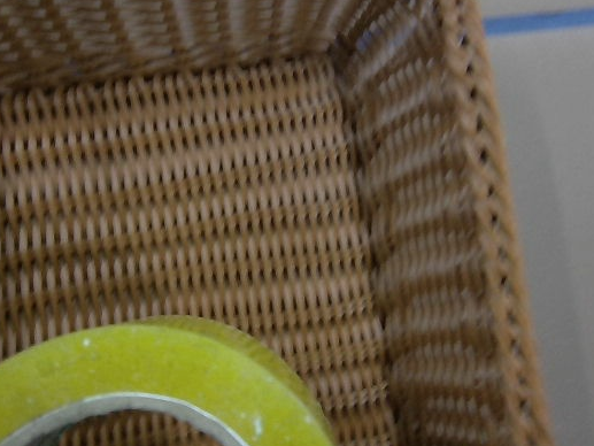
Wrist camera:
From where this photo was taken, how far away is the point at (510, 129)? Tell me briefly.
It's 28 cm away.
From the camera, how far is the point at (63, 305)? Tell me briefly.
It's about 22 cm away.
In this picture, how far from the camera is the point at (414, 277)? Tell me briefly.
Approximately 23 cm.
